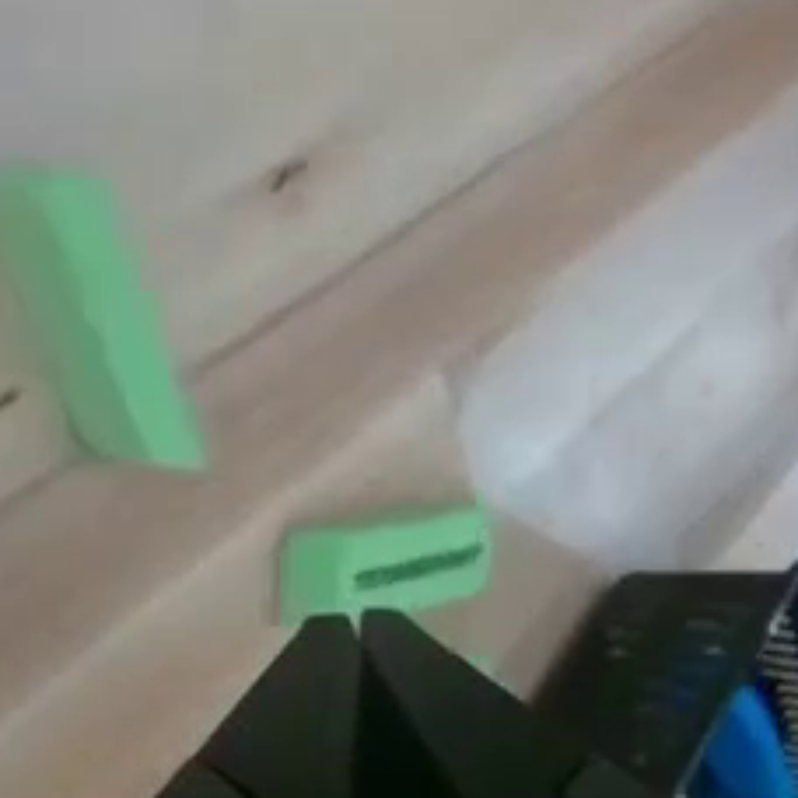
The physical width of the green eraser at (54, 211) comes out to 2.1 centimeters.
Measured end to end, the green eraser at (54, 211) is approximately 5.3 centimeters.
